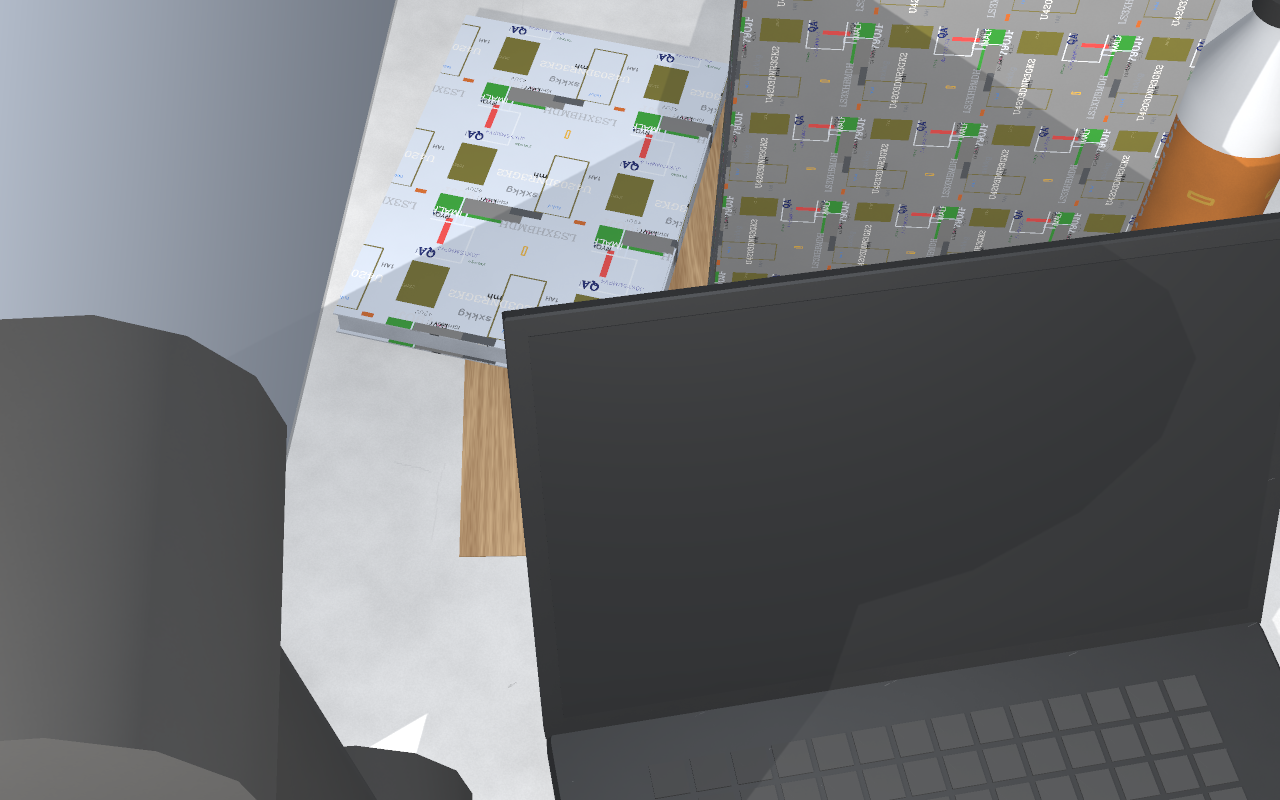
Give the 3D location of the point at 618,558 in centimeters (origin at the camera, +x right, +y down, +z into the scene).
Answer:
(-0.9, 6.8, 74.1)

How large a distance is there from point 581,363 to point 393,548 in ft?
0.687

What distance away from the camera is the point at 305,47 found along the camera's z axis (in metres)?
1.643

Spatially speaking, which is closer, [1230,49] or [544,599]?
[544,599]

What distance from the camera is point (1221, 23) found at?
3.612ft

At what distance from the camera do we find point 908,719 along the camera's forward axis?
79.3 cm

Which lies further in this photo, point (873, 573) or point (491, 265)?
point (491, 265)

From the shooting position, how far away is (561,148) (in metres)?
0.994

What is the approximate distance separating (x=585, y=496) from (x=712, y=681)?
121 millimetres

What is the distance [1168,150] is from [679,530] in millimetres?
352

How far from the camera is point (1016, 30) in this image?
0.710 meters

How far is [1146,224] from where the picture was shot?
3.052ft

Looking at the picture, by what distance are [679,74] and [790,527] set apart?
382mm

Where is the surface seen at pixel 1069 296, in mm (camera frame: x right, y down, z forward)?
(180, -43, 718)

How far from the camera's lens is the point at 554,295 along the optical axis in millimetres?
929

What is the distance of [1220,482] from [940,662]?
152 mm

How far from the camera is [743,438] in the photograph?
722 millimetres

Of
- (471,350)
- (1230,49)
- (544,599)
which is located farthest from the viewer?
(471,350)

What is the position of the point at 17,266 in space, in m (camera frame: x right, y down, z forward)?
(-0.356, -0.076, 0.979)

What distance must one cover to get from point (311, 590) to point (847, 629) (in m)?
0.261

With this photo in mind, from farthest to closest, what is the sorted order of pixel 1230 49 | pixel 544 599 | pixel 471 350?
pixel 471 350, pixel 1230 49, pixel 544 599

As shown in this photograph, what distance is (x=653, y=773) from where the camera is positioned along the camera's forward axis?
772mm

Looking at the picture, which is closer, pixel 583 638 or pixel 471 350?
pixel 583 638
